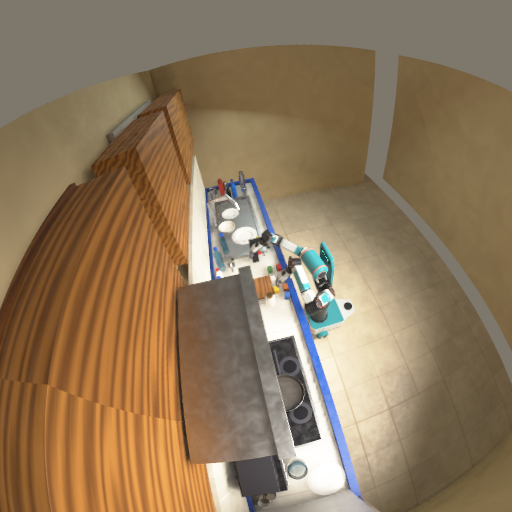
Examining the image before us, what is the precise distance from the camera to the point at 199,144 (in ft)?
10.842

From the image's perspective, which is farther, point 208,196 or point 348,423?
point 208,196

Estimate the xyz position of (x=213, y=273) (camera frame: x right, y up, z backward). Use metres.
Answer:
(-0.384, -0.158, -2.113)

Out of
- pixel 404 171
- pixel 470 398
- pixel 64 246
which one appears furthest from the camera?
pixel 404 171

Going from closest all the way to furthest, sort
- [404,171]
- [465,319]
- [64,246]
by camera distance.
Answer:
[64,246], [465,319], [404,171]

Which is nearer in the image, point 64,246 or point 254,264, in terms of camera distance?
point 64,246

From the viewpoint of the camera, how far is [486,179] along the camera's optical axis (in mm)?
1954

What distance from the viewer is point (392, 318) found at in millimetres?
2521

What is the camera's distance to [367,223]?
364.5 centimetres

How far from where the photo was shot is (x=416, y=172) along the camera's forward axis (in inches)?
133.66

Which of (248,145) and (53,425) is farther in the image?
(248,145)

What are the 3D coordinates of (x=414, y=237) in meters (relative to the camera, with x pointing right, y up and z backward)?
(2.628, 0.307, -3.316)

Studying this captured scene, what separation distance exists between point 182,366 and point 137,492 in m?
0.555

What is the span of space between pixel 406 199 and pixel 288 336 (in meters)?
3.912

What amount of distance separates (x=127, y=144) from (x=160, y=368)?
40.57 inches

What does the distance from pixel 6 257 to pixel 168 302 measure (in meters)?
0.699

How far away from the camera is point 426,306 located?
2.521 m

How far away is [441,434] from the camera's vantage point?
146.0cm

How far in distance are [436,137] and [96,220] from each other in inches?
167.68

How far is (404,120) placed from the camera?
3.193 m

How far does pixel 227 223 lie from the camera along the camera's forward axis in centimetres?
256.3

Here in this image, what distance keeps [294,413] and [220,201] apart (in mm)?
2412

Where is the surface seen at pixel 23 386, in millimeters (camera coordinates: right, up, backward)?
(-434, -244, -238)
